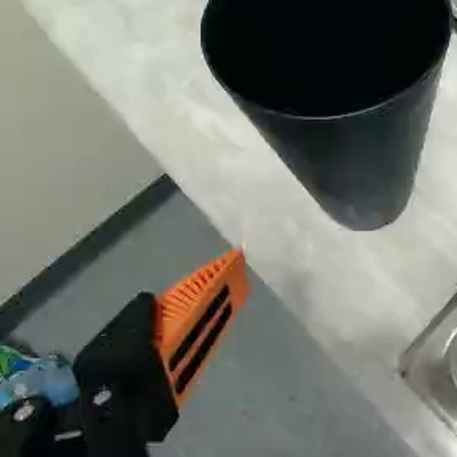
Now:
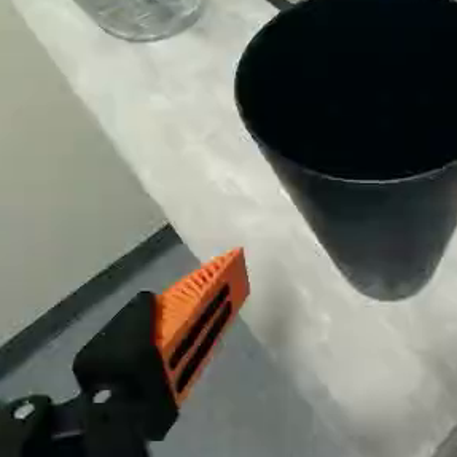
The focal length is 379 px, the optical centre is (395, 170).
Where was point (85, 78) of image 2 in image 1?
[64, 29]
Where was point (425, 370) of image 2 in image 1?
[398, 287]
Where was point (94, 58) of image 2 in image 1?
[70, 8]
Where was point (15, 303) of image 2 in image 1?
[25, 252]
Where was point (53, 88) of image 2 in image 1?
[32, 39]
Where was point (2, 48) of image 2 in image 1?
out of view
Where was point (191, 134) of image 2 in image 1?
[174, 83]
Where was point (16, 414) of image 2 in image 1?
on the gripper
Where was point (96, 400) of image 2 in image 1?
on the gripper
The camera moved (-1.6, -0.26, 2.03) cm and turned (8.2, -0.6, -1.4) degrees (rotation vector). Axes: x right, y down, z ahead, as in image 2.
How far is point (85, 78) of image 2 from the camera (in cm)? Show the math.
In image 1: (64, 29)
Lens distortion: too large to triangulate
Depth by eye ≈ 35.2 cm
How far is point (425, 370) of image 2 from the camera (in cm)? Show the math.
In image 1: (398, 287)
Lens distortion: small
Corrected for the turn = (398, 287) rotated by (-8.2, 0.6, 1.4) degrees = (399, 350)
Shift in x = 399 − 425 = -26 px
Pixels from centre = 399 − 395 = 4 px
Depth = (focal length × move right − pixels from centre × move ahead) / shift = (379 × (-1.6) − 4 × 2.03) / (-26) = (-606.4 − 8.12) / (-26) = -614.52 / (-26) = 23.6 cm
